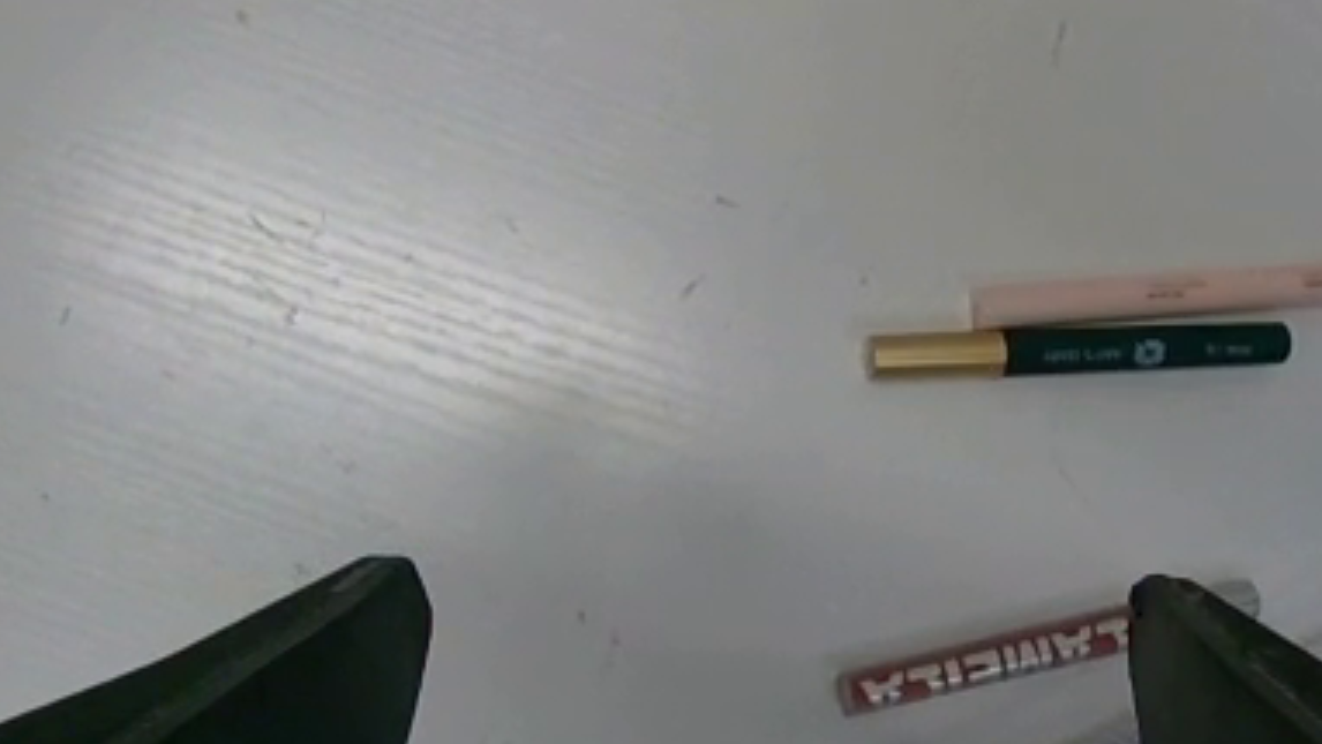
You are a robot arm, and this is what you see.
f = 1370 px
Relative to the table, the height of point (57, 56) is 0.0cm.
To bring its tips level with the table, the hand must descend 24.1cm.
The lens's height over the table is 38.8cm.
